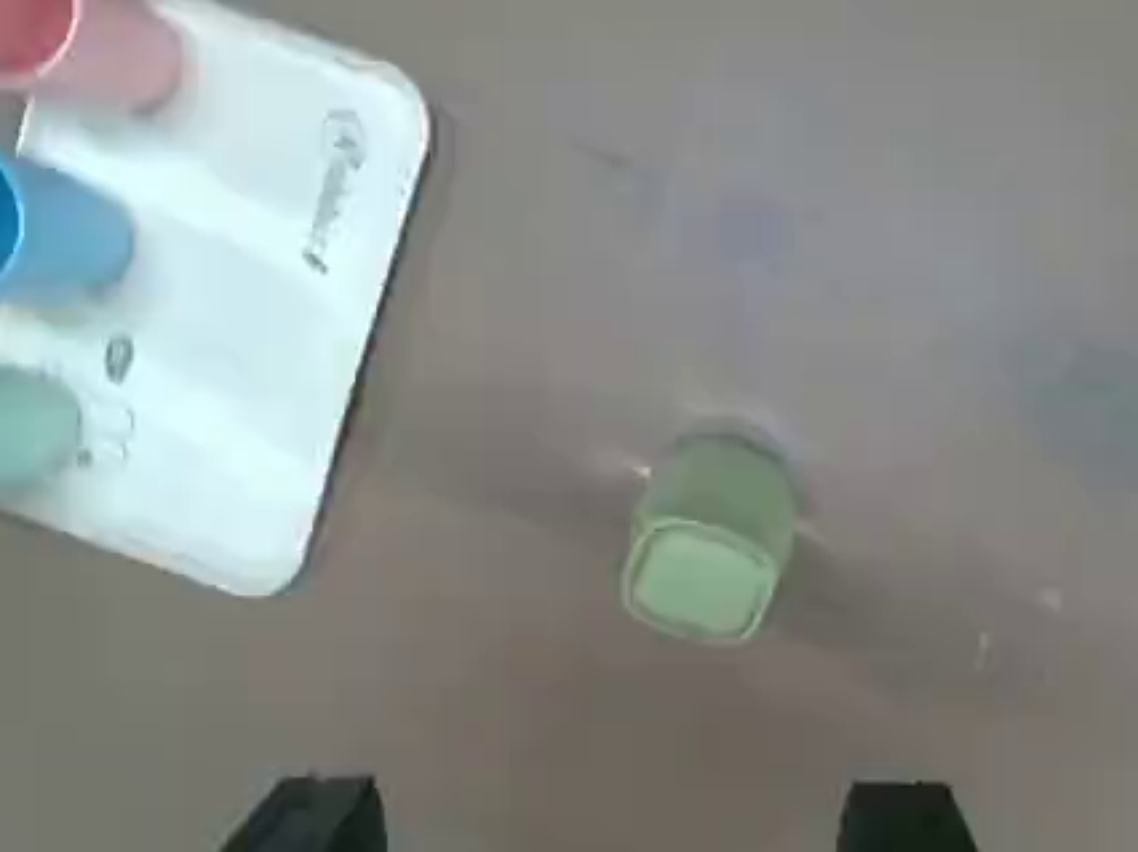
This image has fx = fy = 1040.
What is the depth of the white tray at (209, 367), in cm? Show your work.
True span ~ 31.1 cm
Edges: (102, 545), (260, 20)
Apparent span = sqrt((260 - 102)**2 + (545 - 20)**2) = 548 px
Distance = focal length * true span / apparent span = 1040 * 31.1 / 548 = 59.0 cm
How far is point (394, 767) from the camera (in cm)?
60.9
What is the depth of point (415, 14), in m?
0.55
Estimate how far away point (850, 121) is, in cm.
54.0
